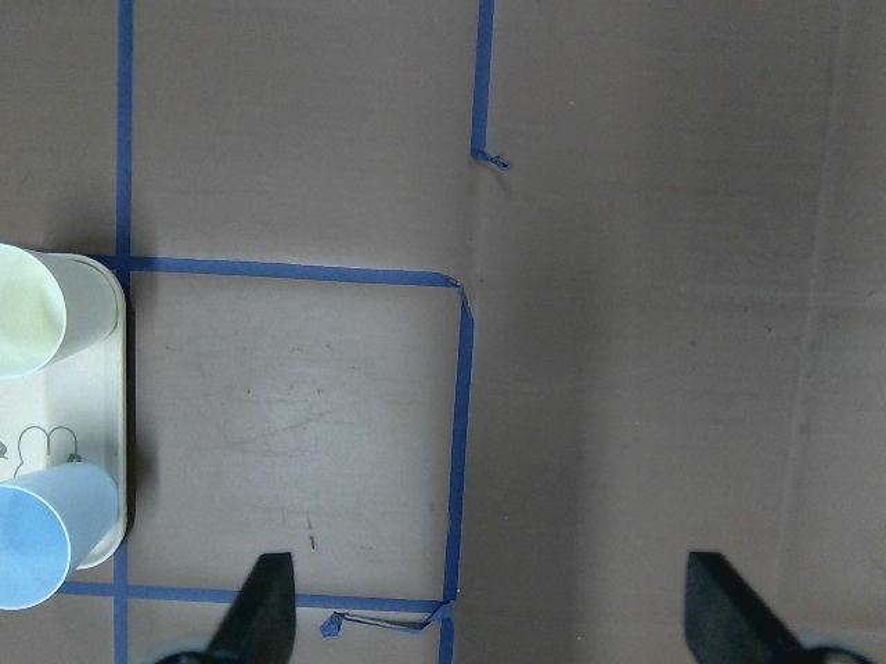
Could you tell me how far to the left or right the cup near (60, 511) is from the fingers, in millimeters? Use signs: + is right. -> -243
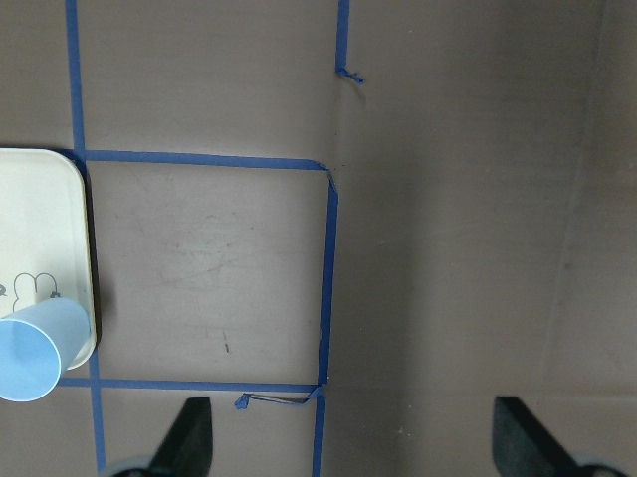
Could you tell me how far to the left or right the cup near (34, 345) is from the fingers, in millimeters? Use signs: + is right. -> -296
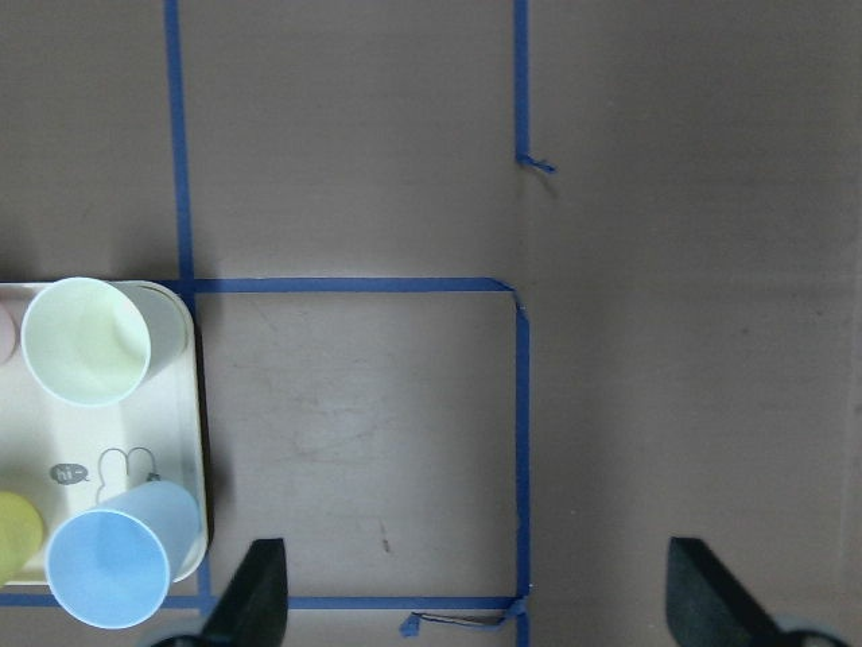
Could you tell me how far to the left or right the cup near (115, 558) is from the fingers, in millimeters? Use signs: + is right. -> -238
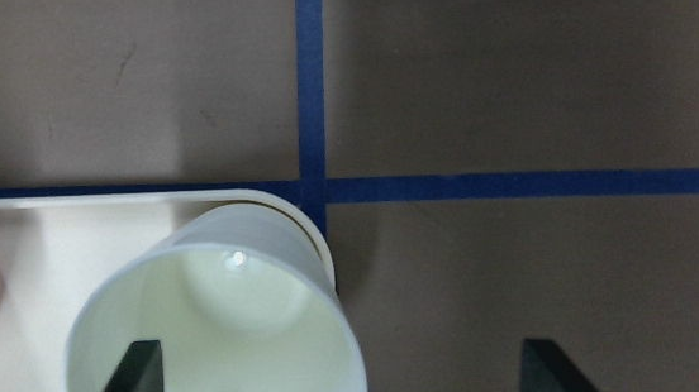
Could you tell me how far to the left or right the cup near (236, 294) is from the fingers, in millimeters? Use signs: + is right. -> -39
